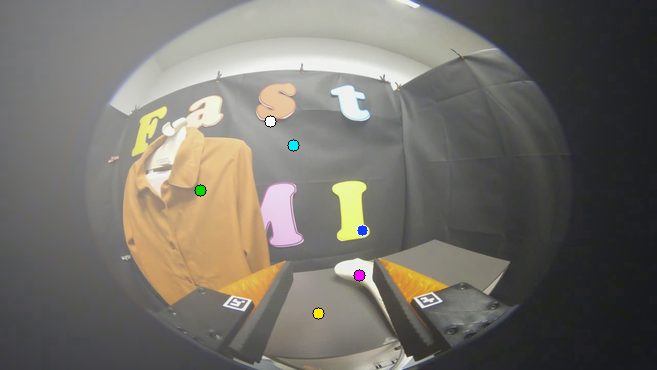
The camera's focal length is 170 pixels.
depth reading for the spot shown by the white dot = 27 in
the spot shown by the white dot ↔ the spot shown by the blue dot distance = 31 in
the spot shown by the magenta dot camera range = 12 in
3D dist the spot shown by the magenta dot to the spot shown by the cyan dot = 26 in
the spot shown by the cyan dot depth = 29 in
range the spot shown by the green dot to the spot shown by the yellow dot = 14 in
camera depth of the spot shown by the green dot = 10 in
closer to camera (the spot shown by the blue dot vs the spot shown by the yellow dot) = The spot shown by the yellow dot
